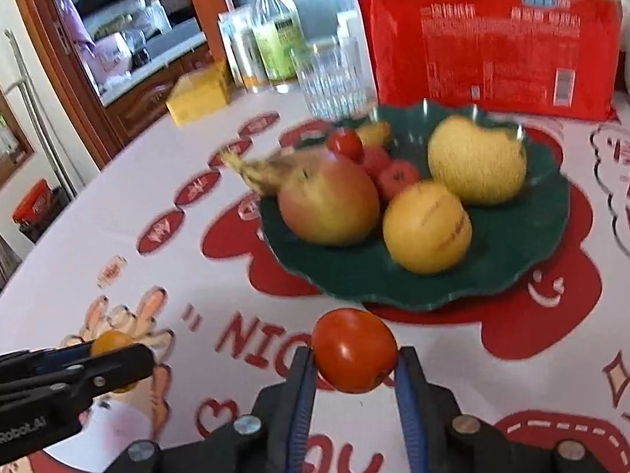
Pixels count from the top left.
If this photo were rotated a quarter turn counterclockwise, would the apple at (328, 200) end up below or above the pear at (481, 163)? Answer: below
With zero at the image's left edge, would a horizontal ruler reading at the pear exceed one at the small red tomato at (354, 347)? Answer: yes
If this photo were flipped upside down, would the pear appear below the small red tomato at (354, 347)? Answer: yes
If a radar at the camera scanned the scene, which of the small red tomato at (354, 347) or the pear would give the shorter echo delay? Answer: the small red tomato
